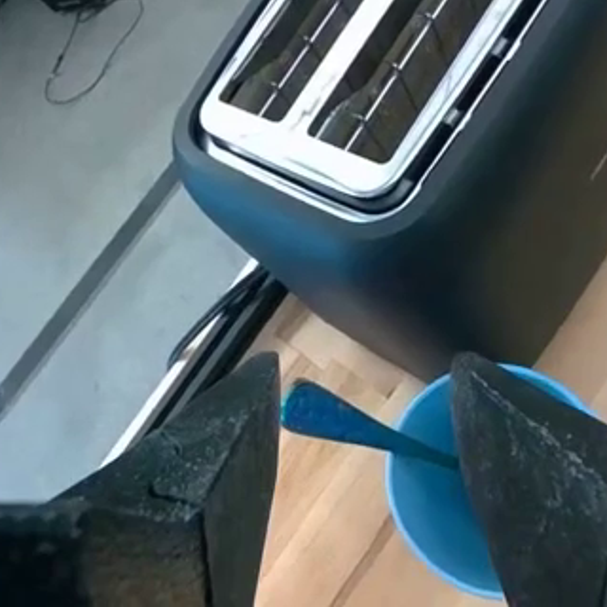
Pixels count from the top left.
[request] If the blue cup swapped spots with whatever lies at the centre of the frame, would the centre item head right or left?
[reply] right
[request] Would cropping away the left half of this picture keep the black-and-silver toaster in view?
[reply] yes
